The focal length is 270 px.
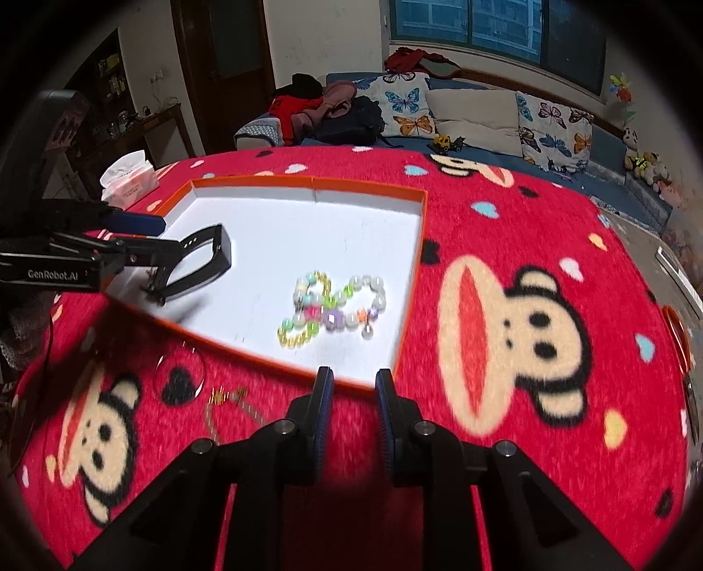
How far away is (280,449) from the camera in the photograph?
0.069m

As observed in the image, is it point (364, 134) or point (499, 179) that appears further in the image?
point (364, 134)

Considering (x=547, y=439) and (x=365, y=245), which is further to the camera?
(x=365, y=245)

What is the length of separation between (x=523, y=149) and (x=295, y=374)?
1759 mm

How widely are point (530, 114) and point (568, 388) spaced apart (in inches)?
68.39

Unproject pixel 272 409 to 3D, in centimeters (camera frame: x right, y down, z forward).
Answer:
(-5.0, 6.6, 15.5)

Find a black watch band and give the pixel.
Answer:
(208, 268)

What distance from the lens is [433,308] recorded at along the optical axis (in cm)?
19.3

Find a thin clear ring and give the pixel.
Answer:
[178, 374]

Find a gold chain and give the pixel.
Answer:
[229,406]

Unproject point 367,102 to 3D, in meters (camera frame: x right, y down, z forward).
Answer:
(0.083, -1.090, 1.169)

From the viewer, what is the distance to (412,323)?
0.613 ft

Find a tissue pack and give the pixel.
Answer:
[128,178]

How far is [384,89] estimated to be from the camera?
120.9 cm

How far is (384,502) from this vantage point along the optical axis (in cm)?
11.8

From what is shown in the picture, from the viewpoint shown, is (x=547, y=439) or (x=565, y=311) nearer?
(x=547, y=439)

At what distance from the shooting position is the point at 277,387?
0.537 feet

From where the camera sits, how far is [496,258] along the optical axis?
21.6 centimetres

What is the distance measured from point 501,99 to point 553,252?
1596 mm

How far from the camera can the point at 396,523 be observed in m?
0.109

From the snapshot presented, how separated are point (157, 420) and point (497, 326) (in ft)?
0.845
